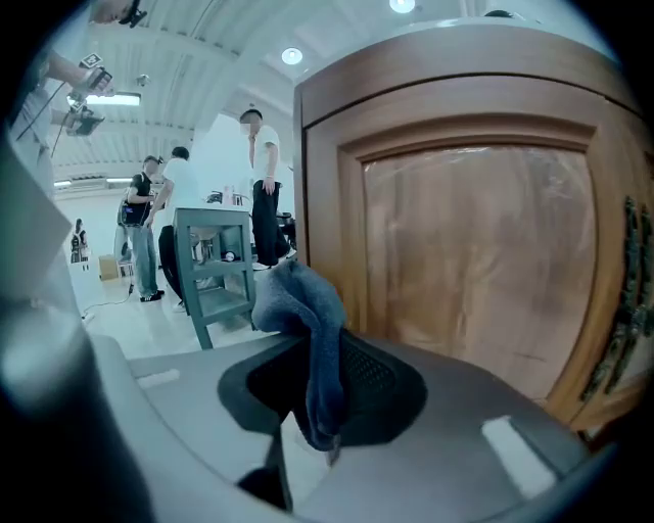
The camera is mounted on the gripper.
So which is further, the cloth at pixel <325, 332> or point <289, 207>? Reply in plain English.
Probably point <289, 207>.
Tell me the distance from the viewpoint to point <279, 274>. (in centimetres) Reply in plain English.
The depth is 10.4 centimeters.
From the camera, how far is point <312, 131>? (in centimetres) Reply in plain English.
About 12.7 centimeters from the camera.
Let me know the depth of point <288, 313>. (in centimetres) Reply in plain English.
It's roughly 9.6 centimeters from the lens.
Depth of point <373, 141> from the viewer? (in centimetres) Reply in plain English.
About 10.4 centimeters from the camera.
